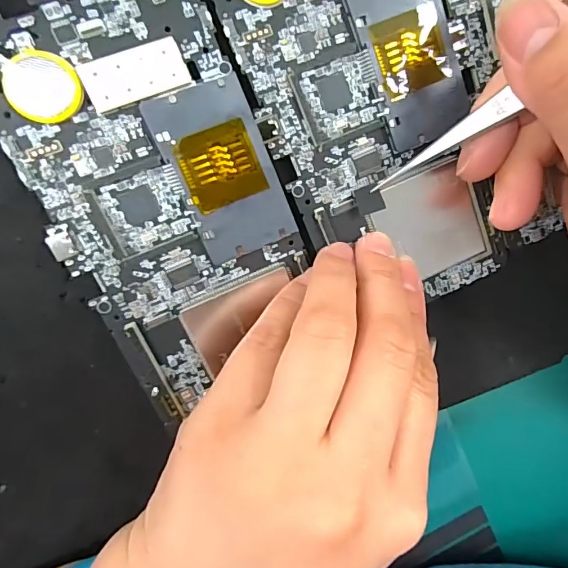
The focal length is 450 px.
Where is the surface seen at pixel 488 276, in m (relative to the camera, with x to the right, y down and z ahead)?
(0.087, -0.003, 0.178)

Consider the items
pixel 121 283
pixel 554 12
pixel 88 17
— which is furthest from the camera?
pixel 121 283

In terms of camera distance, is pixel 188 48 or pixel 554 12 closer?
pixel 554 12

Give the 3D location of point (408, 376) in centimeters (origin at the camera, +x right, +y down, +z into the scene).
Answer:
(3.7, 2.6, 12.9)

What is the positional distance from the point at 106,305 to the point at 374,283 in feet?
0.298

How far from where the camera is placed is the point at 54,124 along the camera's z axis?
144mm

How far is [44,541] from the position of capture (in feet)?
0.625

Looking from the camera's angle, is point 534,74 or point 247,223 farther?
point 247,223

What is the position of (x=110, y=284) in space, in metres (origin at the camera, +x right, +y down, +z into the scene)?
(-0.057, -0.001, 0.161)

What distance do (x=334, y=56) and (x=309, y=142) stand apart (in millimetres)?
30

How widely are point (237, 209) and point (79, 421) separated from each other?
0.099 meters

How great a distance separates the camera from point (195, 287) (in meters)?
0.166

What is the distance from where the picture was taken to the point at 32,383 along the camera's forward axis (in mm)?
176

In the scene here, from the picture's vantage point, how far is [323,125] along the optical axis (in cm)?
15.4

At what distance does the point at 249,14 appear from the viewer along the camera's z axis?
0.142m

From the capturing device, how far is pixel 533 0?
104mm

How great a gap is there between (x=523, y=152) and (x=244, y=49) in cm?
9.7

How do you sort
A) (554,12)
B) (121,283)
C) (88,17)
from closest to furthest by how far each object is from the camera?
(554,12), (88,17), (121,283)

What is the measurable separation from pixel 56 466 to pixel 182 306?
0.078 metres

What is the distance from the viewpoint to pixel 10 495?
187 mm

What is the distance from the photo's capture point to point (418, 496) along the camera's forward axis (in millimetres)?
128

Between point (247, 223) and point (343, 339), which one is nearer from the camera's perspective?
point (343, 339)

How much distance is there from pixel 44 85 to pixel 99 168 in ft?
0.088
